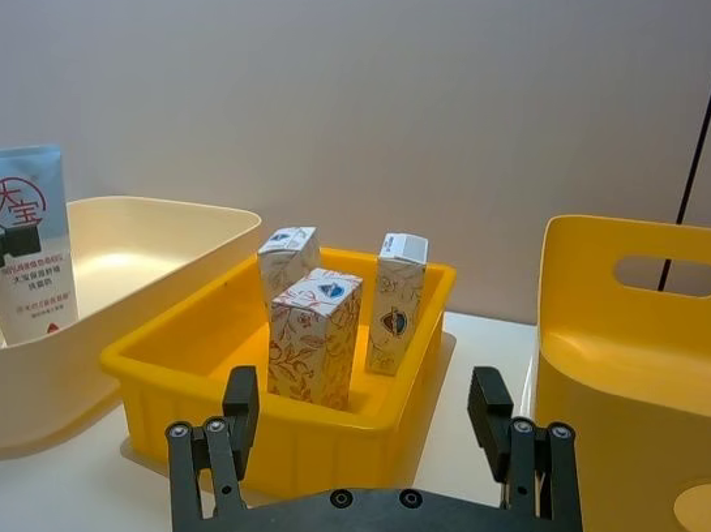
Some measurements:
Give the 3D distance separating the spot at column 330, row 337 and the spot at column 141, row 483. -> Around 14.2 centimeters
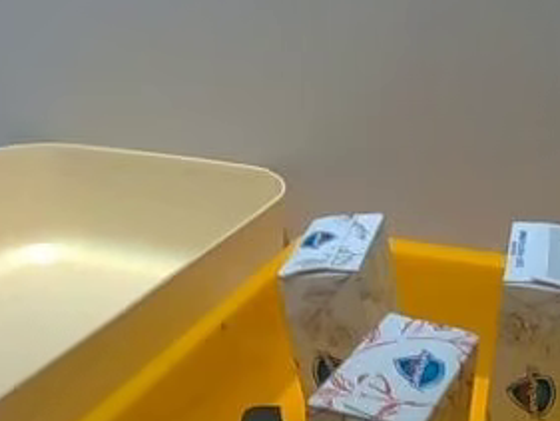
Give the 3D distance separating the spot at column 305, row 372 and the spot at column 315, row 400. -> Around 10.1 centimeters
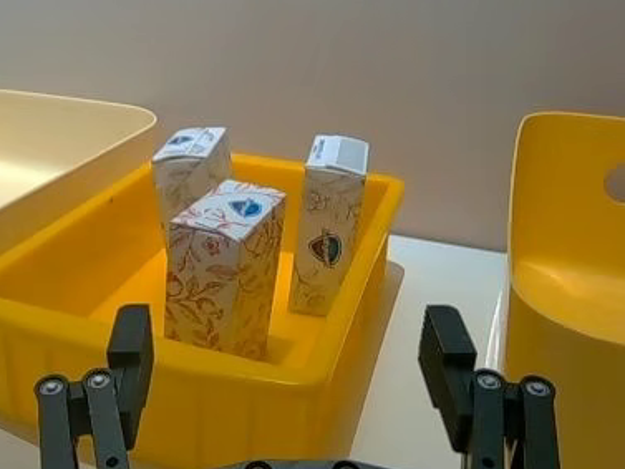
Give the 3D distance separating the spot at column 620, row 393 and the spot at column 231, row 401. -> Around 13.5 centimeters
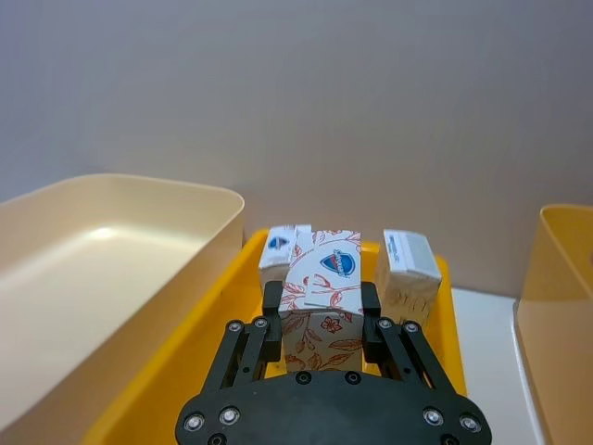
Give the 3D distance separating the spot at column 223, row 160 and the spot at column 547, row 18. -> Around 33.0 centimeters
